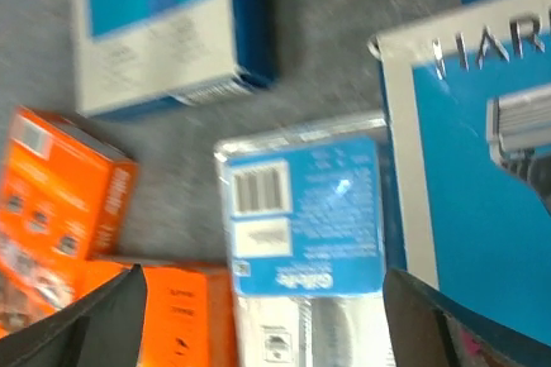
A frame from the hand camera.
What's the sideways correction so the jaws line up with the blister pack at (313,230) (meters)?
0.022 meters to the right

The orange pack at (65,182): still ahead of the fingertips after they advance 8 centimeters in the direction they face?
Yes

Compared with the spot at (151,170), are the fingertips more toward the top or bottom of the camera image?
Bottom

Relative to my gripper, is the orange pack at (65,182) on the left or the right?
Left

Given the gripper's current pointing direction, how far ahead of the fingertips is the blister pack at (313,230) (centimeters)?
6.0 centimeters

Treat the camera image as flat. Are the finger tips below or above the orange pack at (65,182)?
Below

